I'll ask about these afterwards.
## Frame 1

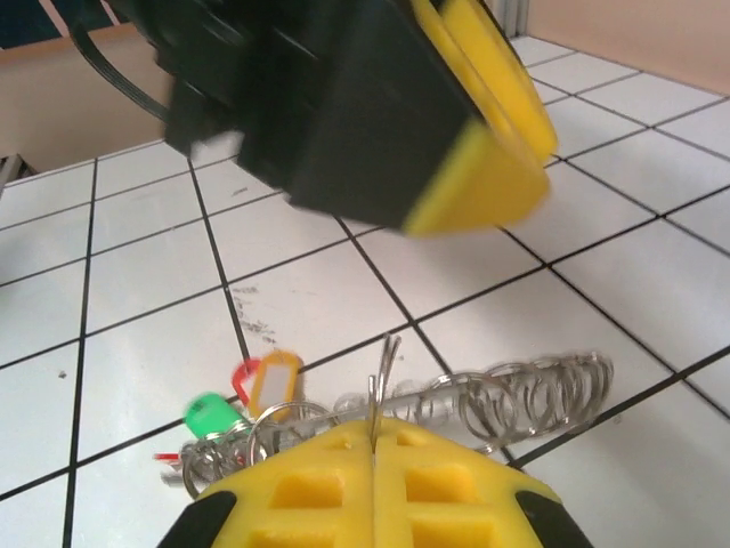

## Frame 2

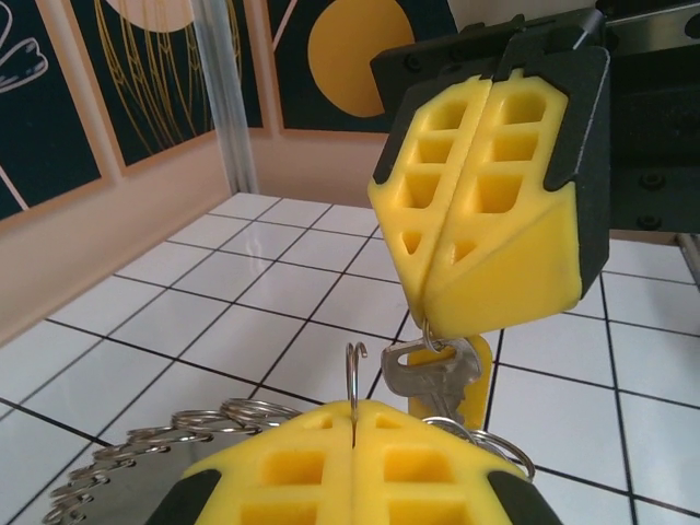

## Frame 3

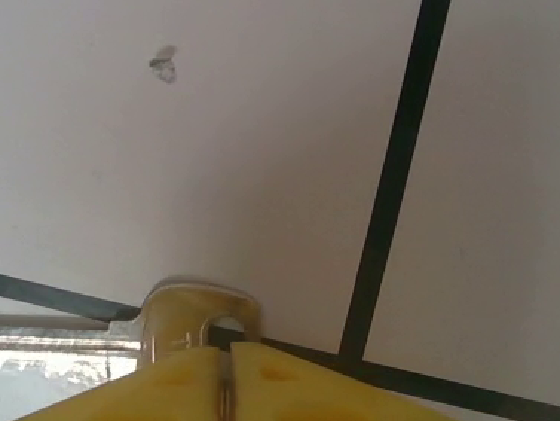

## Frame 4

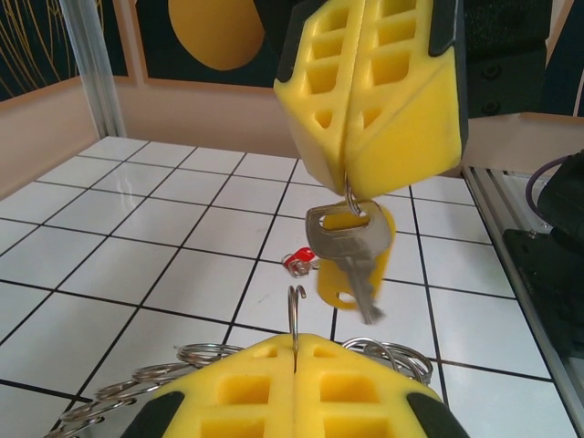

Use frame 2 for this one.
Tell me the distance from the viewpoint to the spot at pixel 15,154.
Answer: approximately 48.8 centimetres
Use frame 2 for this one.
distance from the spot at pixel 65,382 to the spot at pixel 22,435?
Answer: approximately 6.0 centimetres
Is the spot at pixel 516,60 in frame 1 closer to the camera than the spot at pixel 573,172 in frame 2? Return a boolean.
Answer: false
